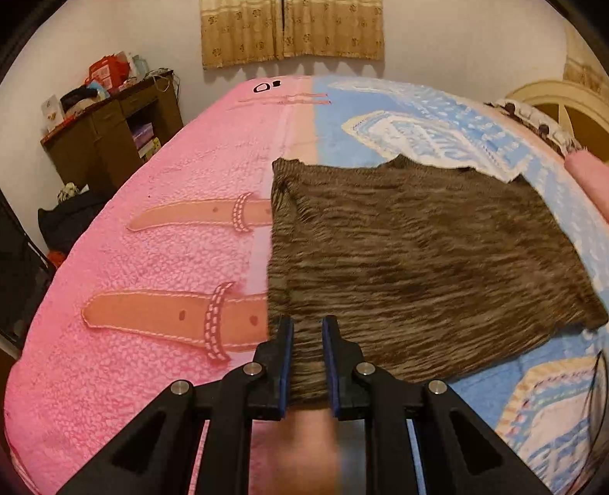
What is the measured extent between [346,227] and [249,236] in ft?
0.279

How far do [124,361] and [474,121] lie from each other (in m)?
0.942

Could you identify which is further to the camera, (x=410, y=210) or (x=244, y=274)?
(x=410, y=210)

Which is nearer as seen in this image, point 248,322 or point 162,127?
point 248,322

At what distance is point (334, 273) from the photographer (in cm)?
16.7

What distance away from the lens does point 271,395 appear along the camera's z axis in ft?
0.213

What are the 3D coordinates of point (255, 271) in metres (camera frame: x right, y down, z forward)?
(-0.038, 0.018, 0.182)

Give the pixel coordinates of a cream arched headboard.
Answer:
[565,115]

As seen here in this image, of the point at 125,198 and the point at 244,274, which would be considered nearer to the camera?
the point at 244,274

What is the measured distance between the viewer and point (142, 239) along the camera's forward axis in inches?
8.05

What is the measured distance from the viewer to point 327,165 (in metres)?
0.291

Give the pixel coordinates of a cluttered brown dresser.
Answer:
(109,126)

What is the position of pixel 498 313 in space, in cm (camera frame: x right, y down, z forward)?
(15.6, 5.0, 13.7)

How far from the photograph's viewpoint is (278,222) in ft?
0.682

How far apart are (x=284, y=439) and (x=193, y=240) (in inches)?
6.98

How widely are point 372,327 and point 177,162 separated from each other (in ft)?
1.160

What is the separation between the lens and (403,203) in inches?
8.86

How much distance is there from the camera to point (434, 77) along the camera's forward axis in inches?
58.50

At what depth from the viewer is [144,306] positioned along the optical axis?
15.4 centimetres
